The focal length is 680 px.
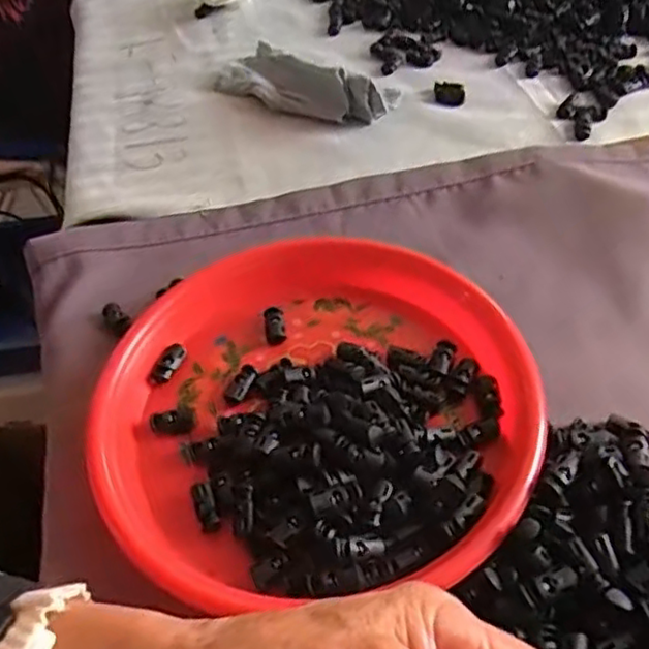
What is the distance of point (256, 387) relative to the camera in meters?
0.426

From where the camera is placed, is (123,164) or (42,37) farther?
(42,37)

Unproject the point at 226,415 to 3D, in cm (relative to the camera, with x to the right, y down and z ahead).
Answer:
(-6.0, 5.6, 42.0)

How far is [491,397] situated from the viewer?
412 millimetres

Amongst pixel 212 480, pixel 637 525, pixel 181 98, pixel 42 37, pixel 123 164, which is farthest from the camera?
pixel 42 37

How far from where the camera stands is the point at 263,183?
56.6 centimetres

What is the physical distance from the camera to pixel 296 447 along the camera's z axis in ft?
1.229

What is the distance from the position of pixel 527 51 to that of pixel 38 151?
810 millimetres

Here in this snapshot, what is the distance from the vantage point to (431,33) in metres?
0.704

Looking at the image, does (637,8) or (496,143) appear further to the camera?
(637,8)

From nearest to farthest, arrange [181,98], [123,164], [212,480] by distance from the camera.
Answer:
1. [212,480]
2. [123,164]
3. [181,98]

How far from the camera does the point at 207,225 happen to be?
542 mm

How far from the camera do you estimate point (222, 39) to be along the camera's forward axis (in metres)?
0.745

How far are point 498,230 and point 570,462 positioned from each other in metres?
0.208

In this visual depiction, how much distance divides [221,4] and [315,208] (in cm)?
37.3

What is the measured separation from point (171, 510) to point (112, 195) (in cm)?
30.1

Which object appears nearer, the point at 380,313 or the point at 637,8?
the point at 380,313

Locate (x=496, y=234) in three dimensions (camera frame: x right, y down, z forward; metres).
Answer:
(0.129, -0.068, 0.511)

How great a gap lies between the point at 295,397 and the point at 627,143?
1.215 feet

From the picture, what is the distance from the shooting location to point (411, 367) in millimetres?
428

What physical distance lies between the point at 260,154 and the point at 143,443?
29.6 cm

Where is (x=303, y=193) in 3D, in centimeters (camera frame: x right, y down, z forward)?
(-1.7, -10.5, 55.0)

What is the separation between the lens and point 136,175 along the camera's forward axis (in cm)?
60.0
